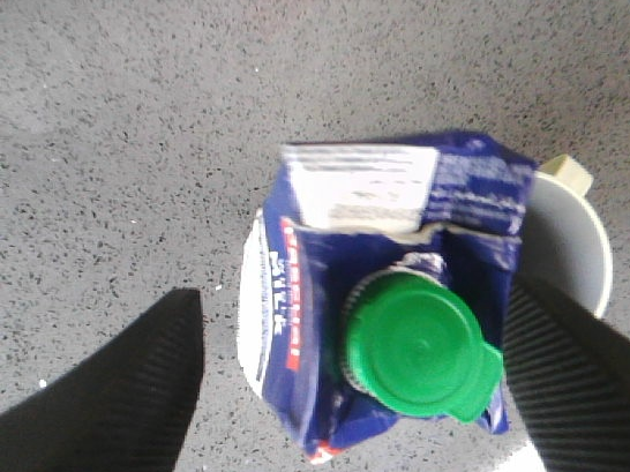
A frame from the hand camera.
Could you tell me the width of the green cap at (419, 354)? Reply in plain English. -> I'd put it at 42 mm.
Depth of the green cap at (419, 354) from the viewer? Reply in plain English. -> Around 136 mm.
